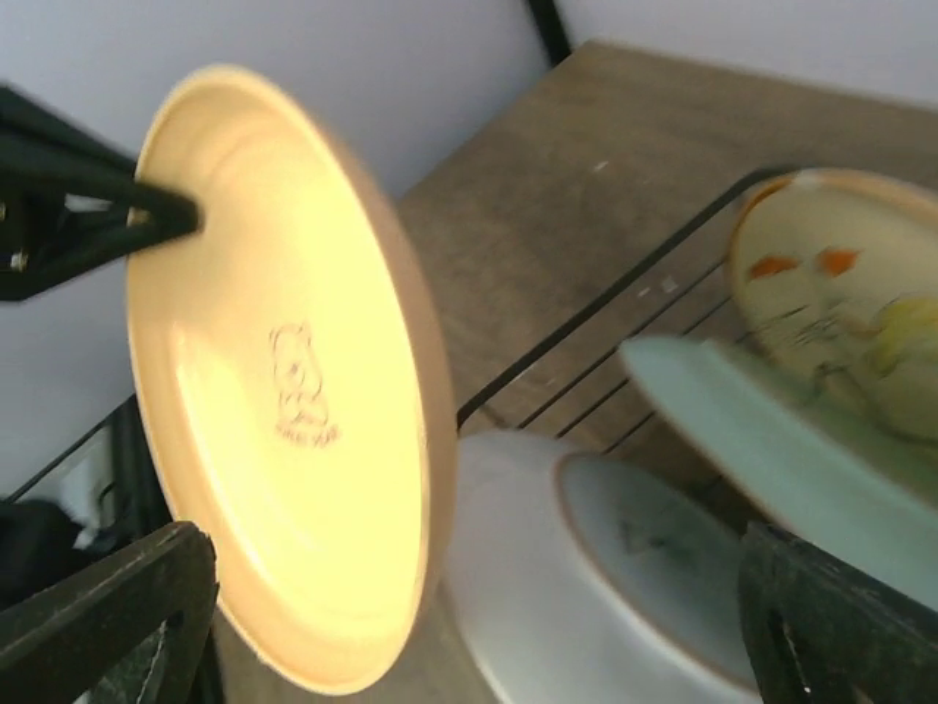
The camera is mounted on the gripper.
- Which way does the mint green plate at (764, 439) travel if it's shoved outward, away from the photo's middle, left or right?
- Right
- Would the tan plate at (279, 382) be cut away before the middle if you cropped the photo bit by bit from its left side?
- Yes
